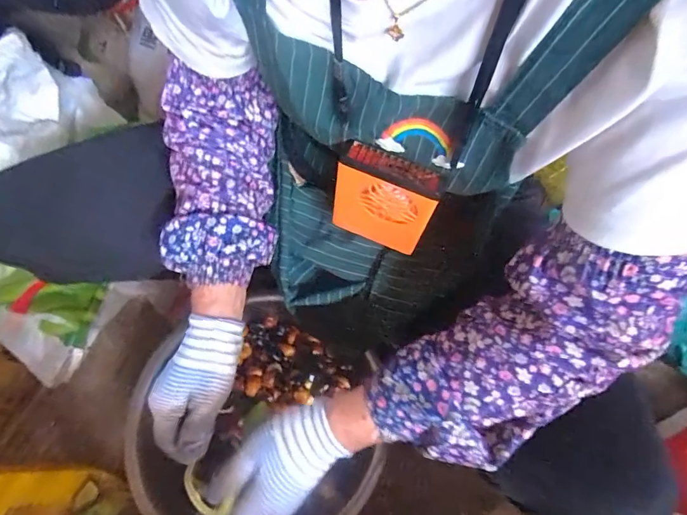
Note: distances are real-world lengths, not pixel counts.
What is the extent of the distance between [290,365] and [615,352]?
1.560 feet

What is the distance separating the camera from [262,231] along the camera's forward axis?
0.41m

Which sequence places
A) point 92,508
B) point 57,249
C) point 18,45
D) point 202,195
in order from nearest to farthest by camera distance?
point 202,195 < point 57,249 < point 92,508 < point 18,45

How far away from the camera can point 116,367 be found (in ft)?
2.39

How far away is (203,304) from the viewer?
39.0cm

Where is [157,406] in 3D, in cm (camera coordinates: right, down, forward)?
(-16.2, 13.0, 37.6)

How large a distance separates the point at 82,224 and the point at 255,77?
27.8cm

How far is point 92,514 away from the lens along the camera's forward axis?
0.59 m

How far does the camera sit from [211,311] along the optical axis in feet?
1.27

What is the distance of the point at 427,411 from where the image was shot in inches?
12.36

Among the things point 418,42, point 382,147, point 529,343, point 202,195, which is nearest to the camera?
point 418,42

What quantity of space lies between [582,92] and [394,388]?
0.24 m

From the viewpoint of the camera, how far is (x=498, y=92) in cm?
24.6

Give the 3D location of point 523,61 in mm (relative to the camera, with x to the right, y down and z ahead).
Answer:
(98, -107, 224)

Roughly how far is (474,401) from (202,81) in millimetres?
345

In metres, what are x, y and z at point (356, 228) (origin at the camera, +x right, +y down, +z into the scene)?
(0.014, -0.029, 0.419)

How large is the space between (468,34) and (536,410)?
0.26 meters

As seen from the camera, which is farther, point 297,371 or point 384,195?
point 297,371

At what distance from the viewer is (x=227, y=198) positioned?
0.40 metres

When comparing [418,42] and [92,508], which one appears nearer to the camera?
[418,42]

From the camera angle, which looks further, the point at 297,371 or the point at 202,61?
the point at 297,371

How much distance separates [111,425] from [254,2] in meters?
0.67

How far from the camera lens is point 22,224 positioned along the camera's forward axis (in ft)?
1.54
